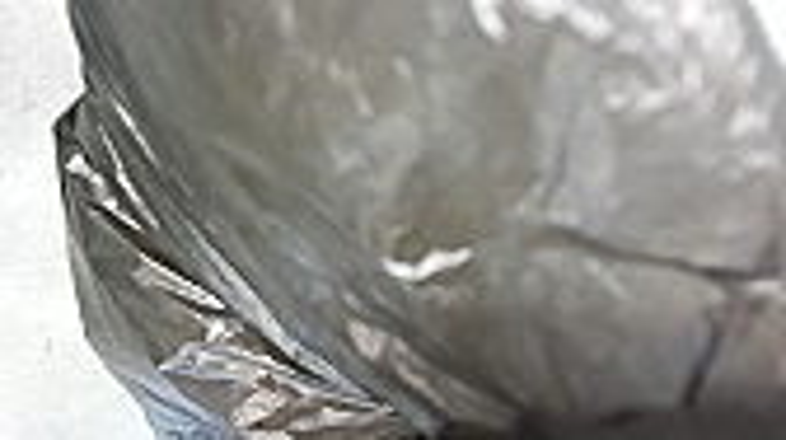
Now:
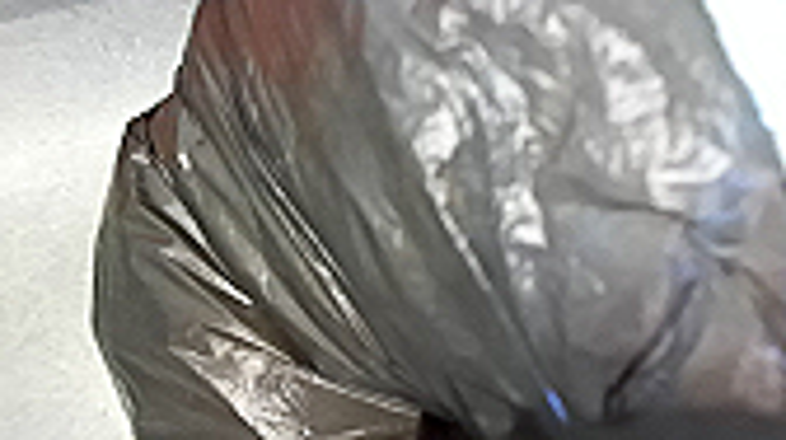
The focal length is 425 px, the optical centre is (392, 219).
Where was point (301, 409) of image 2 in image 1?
out of view
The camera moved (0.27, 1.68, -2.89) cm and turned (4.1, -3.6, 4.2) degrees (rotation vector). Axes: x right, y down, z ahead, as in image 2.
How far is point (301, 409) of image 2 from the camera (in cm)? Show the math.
Same point in image 1: out of view, so can't triangulate
Depth ≈ 14.8 cm
